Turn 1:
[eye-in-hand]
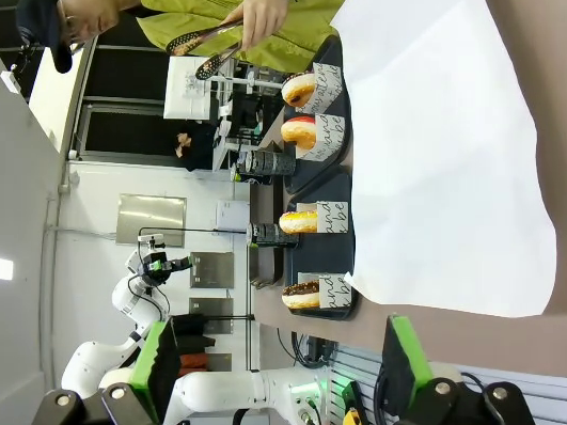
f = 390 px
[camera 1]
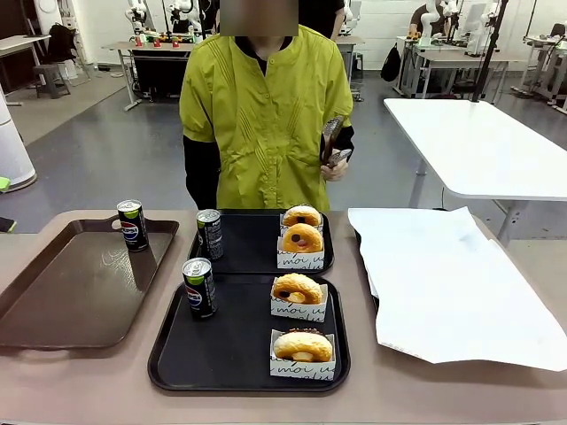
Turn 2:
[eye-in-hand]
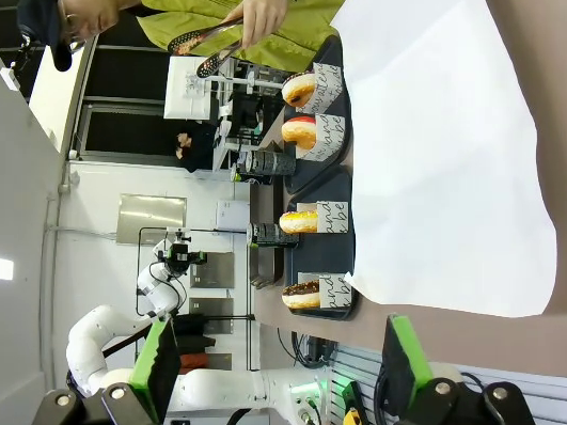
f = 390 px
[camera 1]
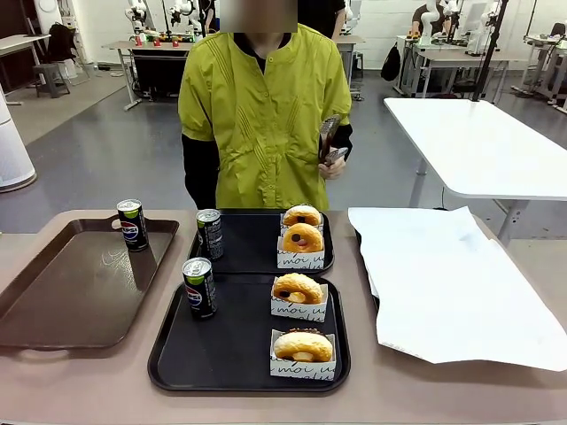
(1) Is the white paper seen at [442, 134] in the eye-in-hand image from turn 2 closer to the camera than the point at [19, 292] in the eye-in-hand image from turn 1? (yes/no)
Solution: yes
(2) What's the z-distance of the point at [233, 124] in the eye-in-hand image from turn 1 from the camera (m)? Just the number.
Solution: 3.32
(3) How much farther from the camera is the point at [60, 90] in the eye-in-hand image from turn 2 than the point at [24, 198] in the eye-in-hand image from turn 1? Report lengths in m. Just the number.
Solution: 0.66
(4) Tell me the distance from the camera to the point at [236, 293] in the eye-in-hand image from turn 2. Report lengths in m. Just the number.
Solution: 4.19
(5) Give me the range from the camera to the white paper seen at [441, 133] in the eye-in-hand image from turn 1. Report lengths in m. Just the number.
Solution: 0.39
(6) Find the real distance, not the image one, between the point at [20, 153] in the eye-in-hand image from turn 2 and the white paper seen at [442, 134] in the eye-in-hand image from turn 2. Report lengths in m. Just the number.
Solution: 3.33
